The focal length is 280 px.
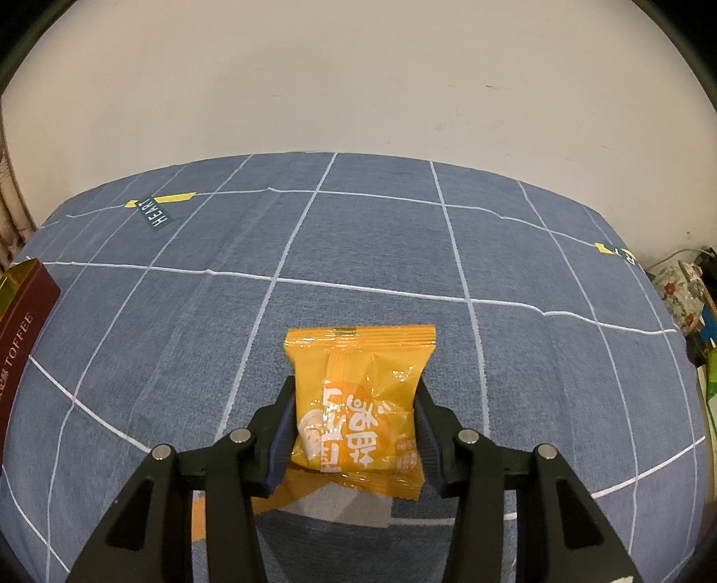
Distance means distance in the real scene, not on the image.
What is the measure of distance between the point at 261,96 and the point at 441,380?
0.390m

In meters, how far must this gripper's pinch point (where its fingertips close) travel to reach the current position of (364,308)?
0.049

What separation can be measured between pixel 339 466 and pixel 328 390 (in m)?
0.028

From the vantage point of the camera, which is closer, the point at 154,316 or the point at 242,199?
the point at 154,316

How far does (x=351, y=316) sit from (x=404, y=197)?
0.155 m

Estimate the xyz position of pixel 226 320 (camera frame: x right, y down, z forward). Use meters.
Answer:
(-0.076, 0.006, 0.153)

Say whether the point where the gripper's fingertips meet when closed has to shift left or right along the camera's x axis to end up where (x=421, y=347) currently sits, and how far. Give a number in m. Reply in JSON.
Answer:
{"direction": "right", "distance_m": 0.027}

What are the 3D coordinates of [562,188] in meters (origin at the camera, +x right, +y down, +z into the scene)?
(0.314, -0.183, 0.294)

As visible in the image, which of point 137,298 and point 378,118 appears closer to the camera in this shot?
point 137,298

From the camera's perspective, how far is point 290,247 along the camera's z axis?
0.195 metres

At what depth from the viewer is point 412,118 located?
28.0 cm

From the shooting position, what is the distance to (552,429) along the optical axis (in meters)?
0.107

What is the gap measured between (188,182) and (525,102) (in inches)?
18.01

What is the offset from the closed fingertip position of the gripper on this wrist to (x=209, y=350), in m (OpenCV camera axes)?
(-0.082, -0.014, 0.010)

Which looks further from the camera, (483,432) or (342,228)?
(342,228)

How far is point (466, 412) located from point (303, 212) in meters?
0.199

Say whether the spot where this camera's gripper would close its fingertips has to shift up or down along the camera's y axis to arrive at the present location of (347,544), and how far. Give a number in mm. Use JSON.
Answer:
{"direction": "down", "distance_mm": 57}

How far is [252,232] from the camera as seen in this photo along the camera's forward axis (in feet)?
0.689

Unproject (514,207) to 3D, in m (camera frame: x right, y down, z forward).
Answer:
(0.179, -0.114, 0.254)

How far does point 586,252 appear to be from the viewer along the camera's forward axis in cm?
21.4

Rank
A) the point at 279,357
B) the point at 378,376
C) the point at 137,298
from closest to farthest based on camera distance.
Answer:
the point at 378,376
the point at 279,357
the point at 137,298

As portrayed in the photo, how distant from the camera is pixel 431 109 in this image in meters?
0.267

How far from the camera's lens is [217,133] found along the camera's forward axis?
0.314 metres

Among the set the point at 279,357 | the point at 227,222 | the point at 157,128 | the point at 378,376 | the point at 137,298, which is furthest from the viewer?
the point at 157,128

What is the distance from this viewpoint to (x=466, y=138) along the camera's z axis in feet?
0.937

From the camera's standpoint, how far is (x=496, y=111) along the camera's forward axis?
0.247 metres

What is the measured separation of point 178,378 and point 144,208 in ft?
0.906
